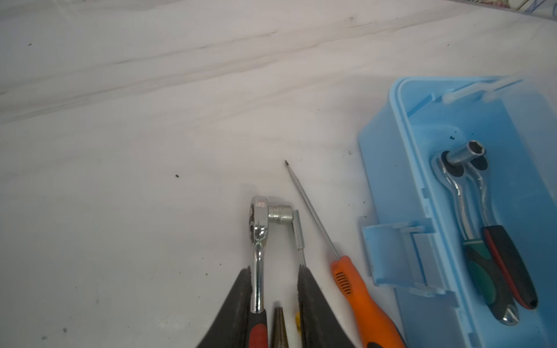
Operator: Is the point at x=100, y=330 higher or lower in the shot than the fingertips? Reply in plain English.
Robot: In the shot, the point at x=100, y=330 appears lower than the fingertips.
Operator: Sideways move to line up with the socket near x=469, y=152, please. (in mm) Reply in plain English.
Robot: With respect to the gripper tips, the lateral displacement of the socket near x=469, y=152 is 190 mm to the right.
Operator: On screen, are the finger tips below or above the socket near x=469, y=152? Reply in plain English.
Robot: In the picture, the finger tips are below the socket near x=469, y=152.
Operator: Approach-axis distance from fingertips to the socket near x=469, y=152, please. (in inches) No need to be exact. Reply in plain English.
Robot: Projected onto the approach axis, the distance from the fingertips to the socket near x=469, y=152 comes to 4 in.
